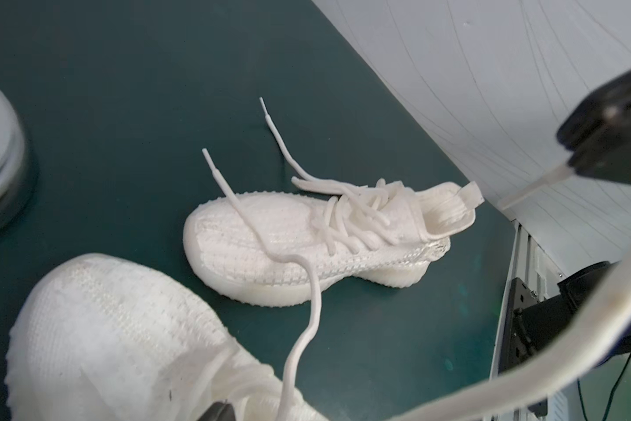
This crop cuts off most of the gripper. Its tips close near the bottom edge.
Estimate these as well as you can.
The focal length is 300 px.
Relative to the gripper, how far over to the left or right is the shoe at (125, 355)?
9 centimetres to the left
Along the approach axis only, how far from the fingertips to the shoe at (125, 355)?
3 centimetres
